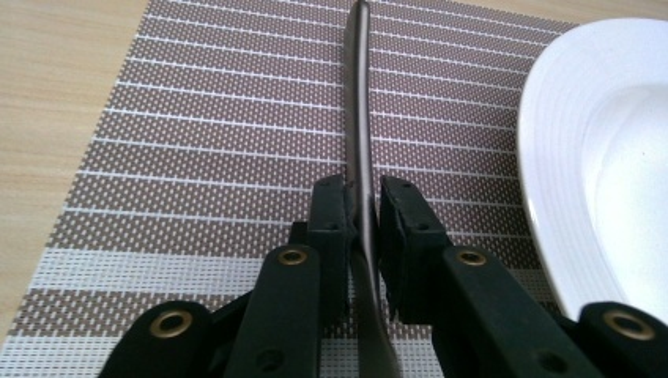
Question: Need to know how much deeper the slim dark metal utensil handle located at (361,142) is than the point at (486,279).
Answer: 0.043 m.

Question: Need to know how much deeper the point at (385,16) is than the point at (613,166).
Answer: 0.034 m.

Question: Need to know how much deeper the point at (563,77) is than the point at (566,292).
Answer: 0.042 m.

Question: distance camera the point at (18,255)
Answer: 0.093 m.

